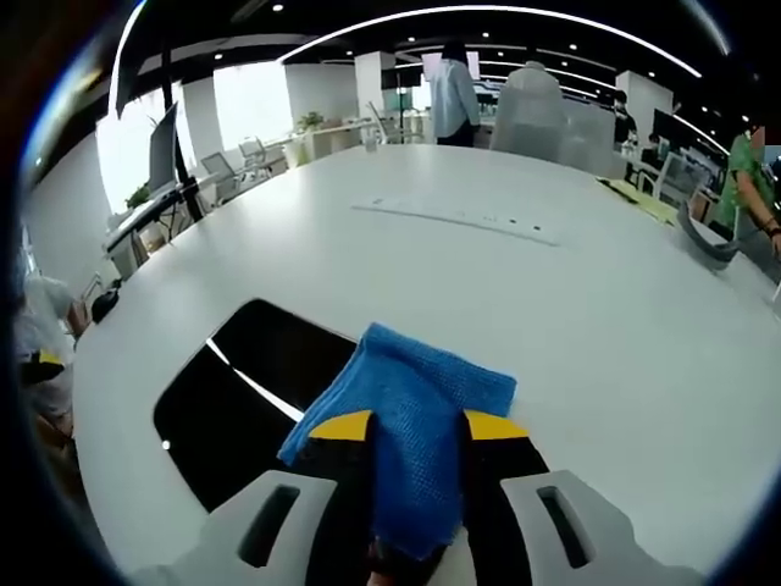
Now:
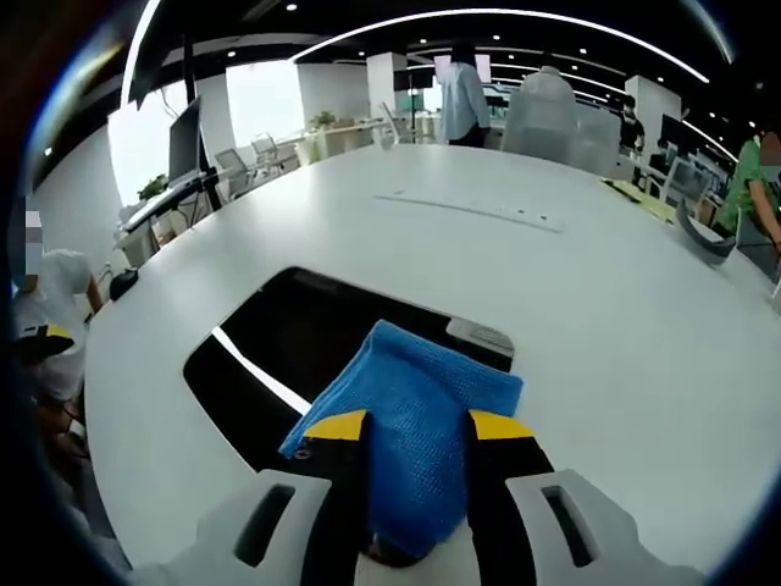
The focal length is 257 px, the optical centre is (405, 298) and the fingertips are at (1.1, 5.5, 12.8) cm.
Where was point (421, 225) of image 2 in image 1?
[405, 240]
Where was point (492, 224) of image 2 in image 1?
[482, 235]
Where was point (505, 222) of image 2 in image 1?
[496, 234]
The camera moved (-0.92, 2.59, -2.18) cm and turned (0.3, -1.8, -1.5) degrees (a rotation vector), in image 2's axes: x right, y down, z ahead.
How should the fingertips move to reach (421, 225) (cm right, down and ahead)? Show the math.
Same point in image 1: (405, 240)
Lens distortion: too large to triangulate
Estimated depth ≈ 31.2 cm
Right of the camera ≈ 2.1 cm
Down from the camera ≈ -9.2 cm
Offset = (right, down, depth) - fingertips = (2.1, -9.2, 31.2) - (1.1, 5.5, 12.8) = (1.0, -14.7, 18.4) cm
Is that point where the fingertips would close? no
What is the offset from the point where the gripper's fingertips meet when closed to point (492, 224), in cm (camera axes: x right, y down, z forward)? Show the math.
Same point in image 1: (482, 235)
Lens distortion: too large to triangulate
Estimated depth ≈ 30.9 cm
Right of the camera ≈ 11.3 cm
Down from the camera ≈ -9.6 cm
Offset = (right, down, depth) - fingertips = (11.3, -9.6, 30.9) - (1.1, 5.5, 12.8) = (10.2, -15.1, 18.1) cm
Is that point where the fingertips would close? no
